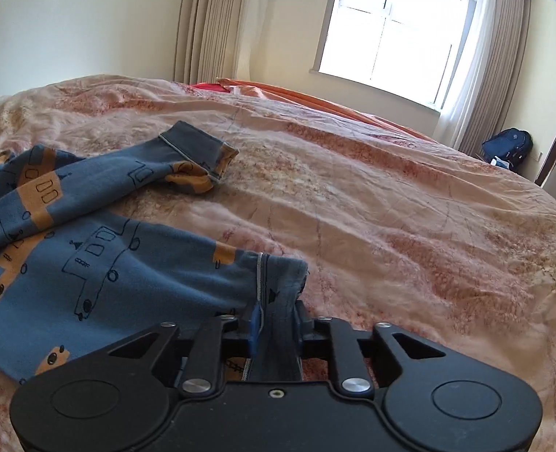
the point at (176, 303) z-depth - 134 mm.
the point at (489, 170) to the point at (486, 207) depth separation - 129 mm.
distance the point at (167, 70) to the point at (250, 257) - 2788 mm.
